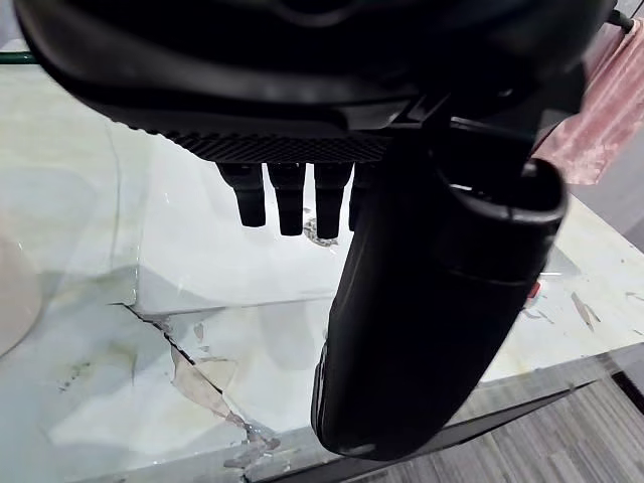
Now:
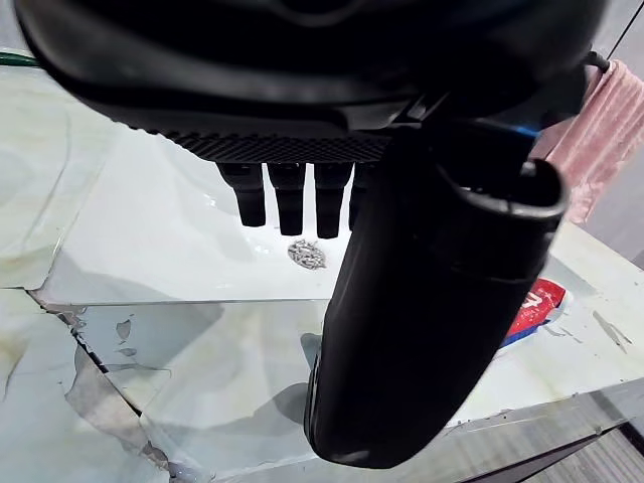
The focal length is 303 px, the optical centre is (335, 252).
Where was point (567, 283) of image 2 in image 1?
[555, 266]
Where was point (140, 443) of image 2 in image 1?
[225, 412]
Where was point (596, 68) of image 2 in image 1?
[618, 28]
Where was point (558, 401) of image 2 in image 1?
[523, 374]
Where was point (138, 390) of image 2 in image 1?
[217, 376]
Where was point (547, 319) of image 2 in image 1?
[527, 305]
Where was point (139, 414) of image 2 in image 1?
[221, 392]
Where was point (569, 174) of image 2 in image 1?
[581, 139]
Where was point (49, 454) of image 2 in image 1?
[171, 421]
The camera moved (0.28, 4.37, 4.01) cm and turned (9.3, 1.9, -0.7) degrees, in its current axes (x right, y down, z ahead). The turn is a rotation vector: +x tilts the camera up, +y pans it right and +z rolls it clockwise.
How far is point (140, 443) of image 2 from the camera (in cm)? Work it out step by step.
Match in image 1: (225, 412)
Lens distortion: small
Without the rotation = (225, 412) rotated by (-9.3, -1.9, 0.7) degrees = (198, 483)
Parallax in x = 198 - 140 = 58 px
Pixels from centre = 198 - 335 = -137 px
Depth = (focal length * move right - pixels from centre * move ahead) / parallax = (303 * 0.28 - (-137) * 4.01) / 58 = (84.84 - (-549.37)) / 58 = 634.21 / 58 = 10.9 cm
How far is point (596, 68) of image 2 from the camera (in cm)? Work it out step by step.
Match in image 1: (618, 28)
Lens distortion: too large to triangulate
Estimated depth: about 59.2 cm
